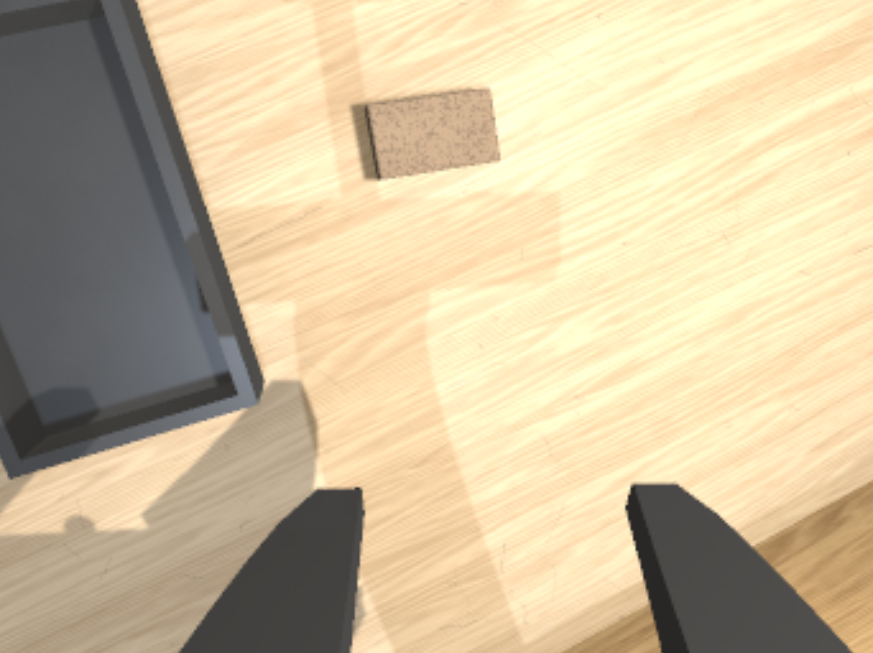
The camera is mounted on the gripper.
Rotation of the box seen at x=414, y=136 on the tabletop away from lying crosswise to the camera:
10 degrees
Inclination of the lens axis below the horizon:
74 degrees
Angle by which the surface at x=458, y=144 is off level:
0 degrees
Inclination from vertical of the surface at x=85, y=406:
89 degrees
